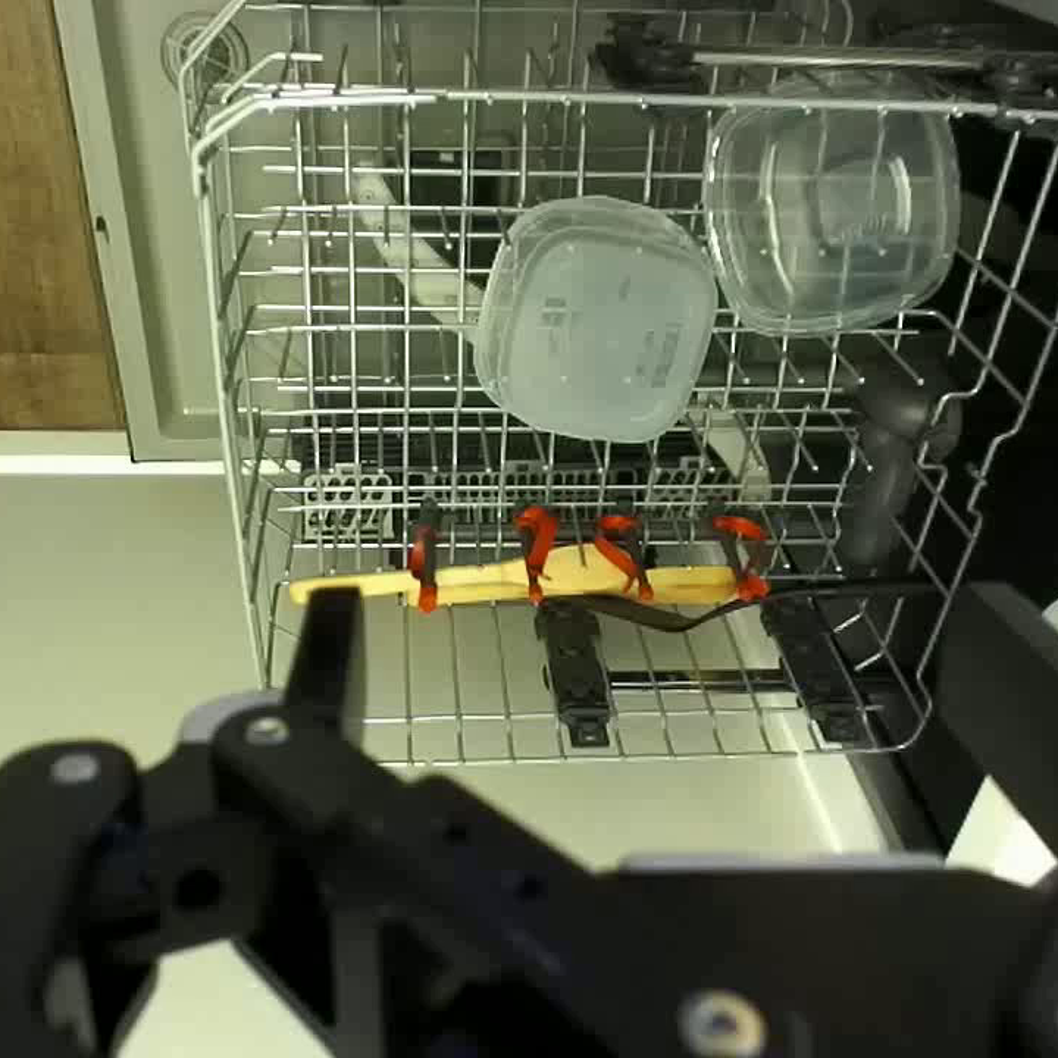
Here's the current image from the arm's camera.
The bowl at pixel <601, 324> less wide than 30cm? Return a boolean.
true
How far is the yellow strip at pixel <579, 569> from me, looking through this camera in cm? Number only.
92.2
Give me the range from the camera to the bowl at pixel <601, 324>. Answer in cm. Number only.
72.0
